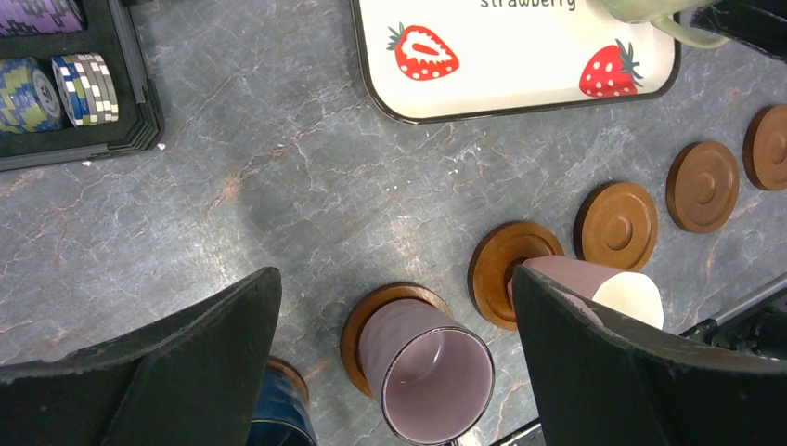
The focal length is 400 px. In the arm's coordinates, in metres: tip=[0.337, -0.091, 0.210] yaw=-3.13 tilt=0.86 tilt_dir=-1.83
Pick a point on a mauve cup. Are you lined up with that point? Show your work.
Mauve cup: pixel (436, 372)
Going straight down, the gripper lands at: (325, 231)
Gap right in the image ≈ 0.094 m
Gap up in the image ≈ -0.128 m
Image right, in the arm's axes = (cos(yaw), sin(yaw)) = (cos(-3.13), sin(-3.13)) = (-1.000, -0.012)
Image up, in the arm's axes = (-sin(yaw), cos(yaw)) = (0.012, -1.000)
Move = gap right × image right + gap up × image up = 0.094 × (-1.000, -0.012) + (-0.128) × (0.012, -1.000) = (-0.096, 0.127) m
Target = tip + move = (0.337, -0.091) + (-0.096, 0.127) = (0.241, 0.036) m
Distance to move = √((-0.096)² + 0.127²) = 0.159 m
Lined up (within 0.02 m)? 0.159 ≥ 0.02, so no
